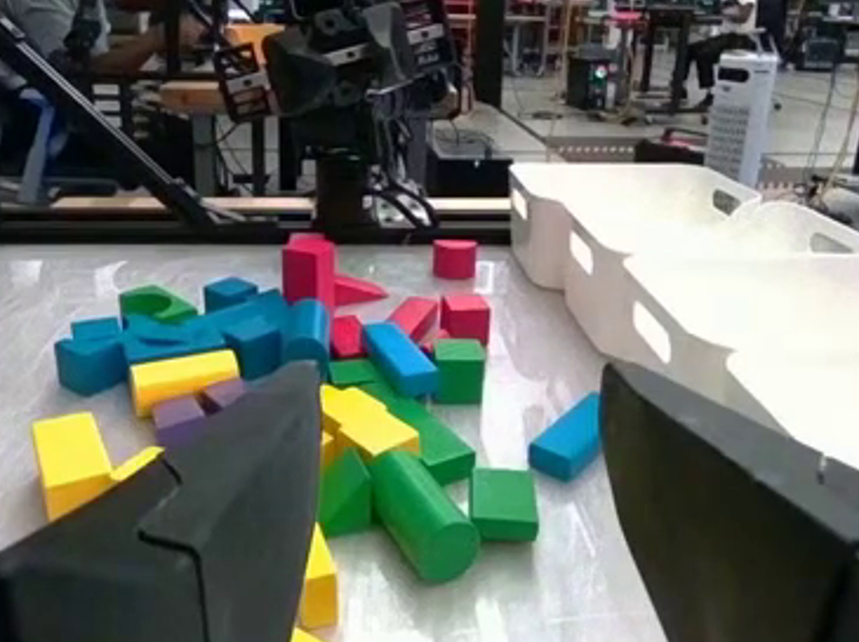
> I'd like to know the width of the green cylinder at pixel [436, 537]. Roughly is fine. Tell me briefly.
I'd say 1 inch.
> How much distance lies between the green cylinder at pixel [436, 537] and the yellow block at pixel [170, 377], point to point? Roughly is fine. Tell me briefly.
Best guess: 8 inches.
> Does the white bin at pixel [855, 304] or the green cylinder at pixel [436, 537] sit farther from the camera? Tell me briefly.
My answer is the white bin.
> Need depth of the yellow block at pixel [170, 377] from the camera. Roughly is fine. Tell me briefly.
Roughly 17 inches from the viewpoint.
